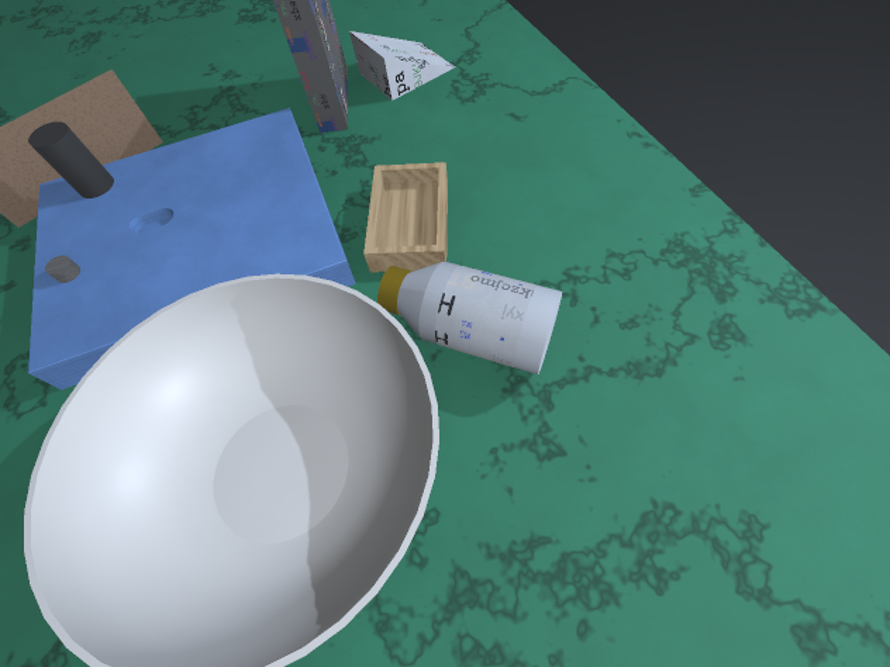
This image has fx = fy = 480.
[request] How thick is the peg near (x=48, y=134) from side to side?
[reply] 0.03 metres
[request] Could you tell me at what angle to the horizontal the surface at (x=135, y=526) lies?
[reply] 43°
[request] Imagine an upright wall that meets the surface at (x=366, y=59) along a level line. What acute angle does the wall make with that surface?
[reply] 0°
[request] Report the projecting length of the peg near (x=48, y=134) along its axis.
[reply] 0.05 metres
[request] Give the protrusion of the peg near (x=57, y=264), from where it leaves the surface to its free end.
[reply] 0.01 metres
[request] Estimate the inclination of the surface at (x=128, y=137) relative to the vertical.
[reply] 0°
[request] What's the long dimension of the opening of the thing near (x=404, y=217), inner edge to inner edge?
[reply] 0.08 metres
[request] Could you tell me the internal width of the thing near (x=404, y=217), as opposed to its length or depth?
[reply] 0.05 metres
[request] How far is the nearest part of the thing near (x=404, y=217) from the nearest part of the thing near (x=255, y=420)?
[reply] 0.06 metres
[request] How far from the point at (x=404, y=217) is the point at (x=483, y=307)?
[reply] 0.13 metres
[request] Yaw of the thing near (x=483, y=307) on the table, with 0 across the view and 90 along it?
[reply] 21°
